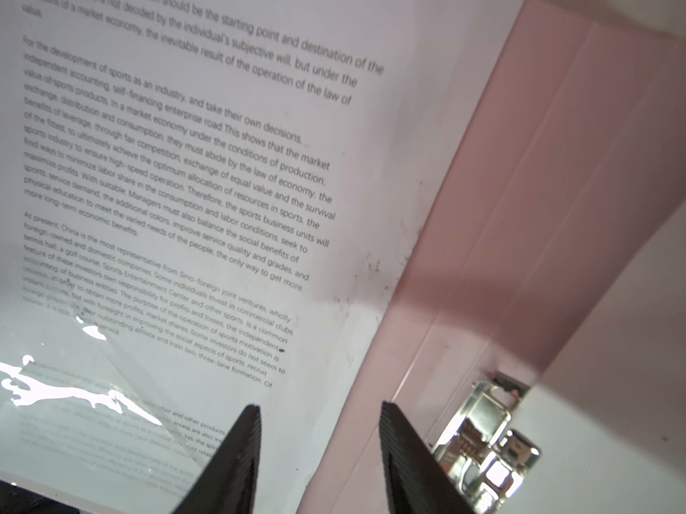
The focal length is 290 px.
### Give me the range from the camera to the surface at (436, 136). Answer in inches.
Around 4.3 in.

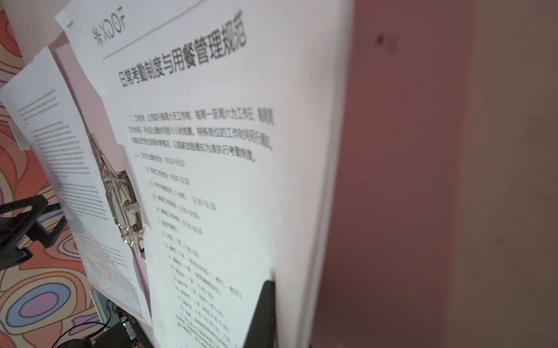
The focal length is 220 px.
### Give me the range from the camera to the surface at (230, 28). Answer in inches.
Around 2.8 in.

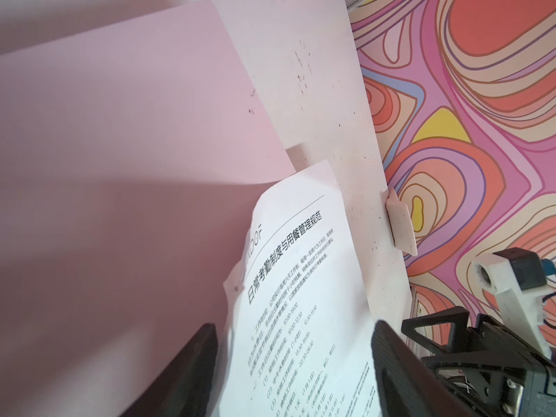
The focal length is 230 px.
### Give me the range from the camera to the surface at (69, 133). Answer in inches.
Around 4.2 in.

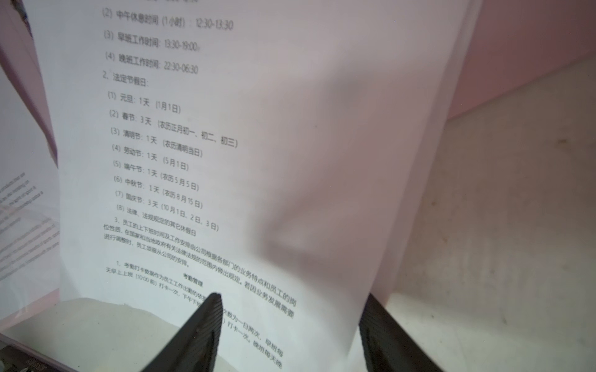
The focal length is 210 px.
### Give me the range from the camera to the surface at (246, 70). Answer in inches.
Around 3.6 in.

